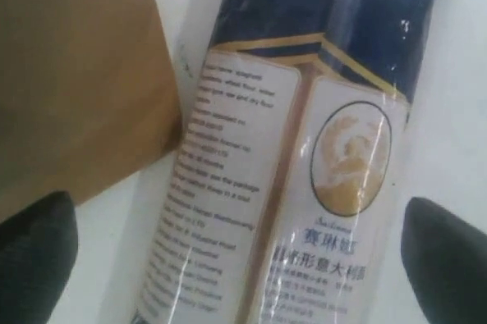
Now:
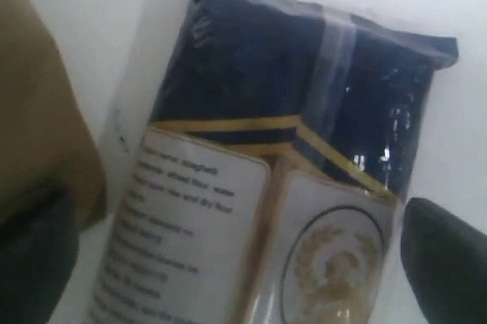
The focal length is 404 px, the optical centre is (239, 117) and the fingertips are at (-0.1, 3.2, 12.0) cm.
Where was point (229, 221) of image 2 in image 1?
[271, 114]
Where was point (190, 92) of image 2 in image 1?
[236, 19]
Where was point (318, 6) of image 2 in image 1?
out of view
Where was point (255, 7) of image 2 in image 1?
out of view
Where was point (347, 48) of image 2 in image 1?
out of view
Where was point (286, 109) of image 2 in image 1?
[313, 28]
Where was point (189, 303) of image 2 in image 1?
[243, 172]
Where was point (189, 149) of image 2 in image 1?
[240, 63]
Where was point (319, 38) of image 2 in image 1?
out of view
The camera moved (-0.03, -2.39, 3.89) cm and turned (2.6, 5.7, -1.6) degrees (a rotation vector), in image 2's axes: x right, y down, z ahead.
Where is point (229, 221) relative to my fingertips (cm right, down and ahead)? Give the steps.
Match in image 1: (271, 114)
Lens distortion: small
With the camera's turn undone = (271, 114) rotated by (-2.6, -5.7, 1.6) degrees = (231, 133)
Shift in y = 133 - 221 = -88 px
Pixels from centre = 133 - 117 = 16 px
Depth = (focal length · move down - pixels from centre · move ahead) / shift = (404 · (-2.39) - 16 · 3.89) / (-88) = (-965.56 - 62.24) / (-88) = -1027.8 / (-88) = 11.7 cm
Right of the camera = (x - centre x) · depth / focal length = (229 - 239) · 11.7 / 404 = -0.3 cm
Down from the camera = (y - centre y) · depth / focal length = (221 - 117) · 11.7 / 404 = 3.0 cm
Offset = (right, down, depth) - fingertips = (-0.3, 3.0, 11.7) - (-0.1, 3.2, 12.0) = (-0.2, -0.2, -0.3) cm
Between the fingers? yes
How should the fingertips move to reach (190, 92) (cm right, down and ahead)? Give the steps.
Match in image 1: (236, 19)
Lens distortion: small
With the camera's turn undone = (236, 19) rotated by (-2.6, -5.7, 1.6) degrees = (198, 37)
Shift in y = 37 - 92 = -55 px
Pixels from centre = 37 - 117 = -80 px
Depth = (focal length · move down - pixels from centre · move ahead) / shift = (404 · (-2.39) - (-80) · 3.89) / (-55) = (-965.56 - (-311.2)) / (-55) = -654.36 / (-55) = 11.9 cm
Right of the camera = (x - centre x) · depth / focal length = (190 - 239) · 11.9 / 404 = -1.4 cm
Down from the camera = (y - centre y) · depth / focal length = (92 - 117) · 11.9 / 404 = -0.7 cm
Offset = (right, down, depth) - fingertips = (-1.4, -0.7, 11.9) - (-0.1, 3.2, 12.0) = (-1.3, -3.9, -0.1) cm
Between the fingers? no
